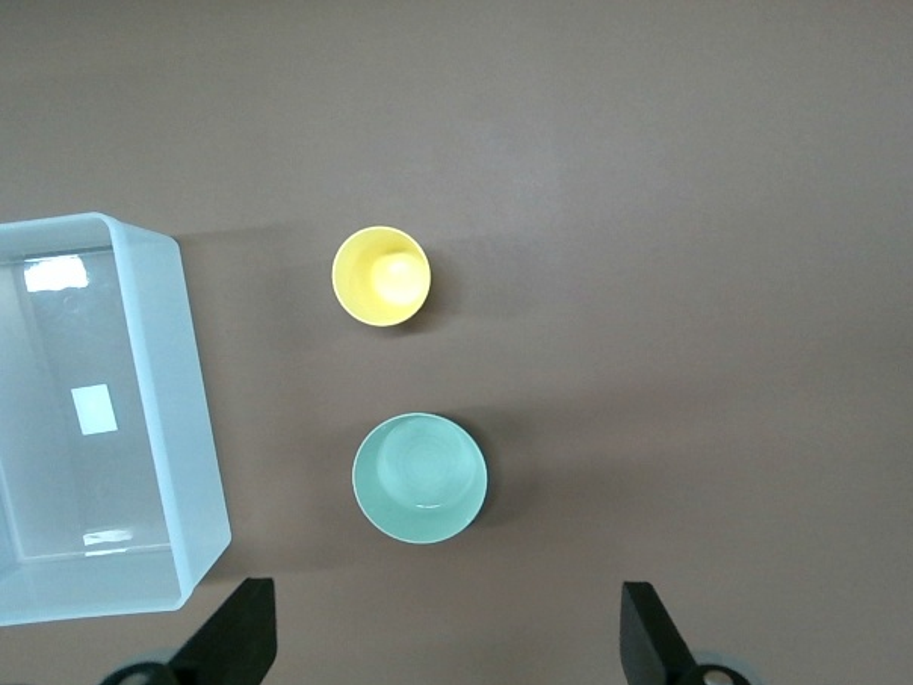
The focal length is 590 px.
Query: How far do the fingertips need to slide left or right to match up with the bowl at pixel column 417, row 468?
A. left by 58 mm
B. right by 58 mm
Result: A
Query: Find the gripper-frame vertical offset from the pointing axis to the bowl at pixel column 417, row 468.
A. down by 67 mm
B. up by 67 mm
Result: A
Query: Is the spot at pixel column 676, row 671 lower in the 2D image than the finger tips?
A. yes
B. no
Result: A
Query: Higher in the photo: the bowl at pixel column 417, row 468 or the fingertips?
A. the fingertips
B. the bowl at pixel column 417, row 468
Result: B
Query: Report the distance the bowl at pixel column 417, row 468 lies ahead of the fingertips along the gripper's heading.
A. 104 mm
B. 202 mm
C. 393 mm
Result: C
